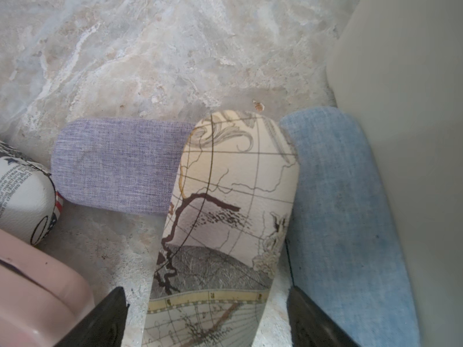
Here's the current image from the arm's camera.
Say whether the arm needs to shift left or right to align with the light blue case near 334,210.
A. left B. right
B. right
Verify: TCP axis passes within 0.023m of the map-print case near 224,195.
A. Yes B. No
B. No
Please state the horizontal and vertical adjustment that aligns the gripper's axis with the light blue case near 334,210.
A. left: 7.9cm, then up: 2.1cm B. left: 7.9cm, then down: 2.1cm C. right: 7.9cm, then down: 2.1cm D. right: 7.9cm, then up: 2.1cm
D. right: 7.9cm, then up: 2.1cm
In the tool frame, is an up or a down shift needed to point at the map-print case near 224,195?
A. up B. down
A. up
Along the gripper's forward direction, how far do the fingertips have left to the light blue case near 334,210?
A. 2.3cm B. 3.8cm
B. 3.8cm
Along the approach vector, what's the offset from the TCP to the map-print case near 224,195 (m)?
0.019m
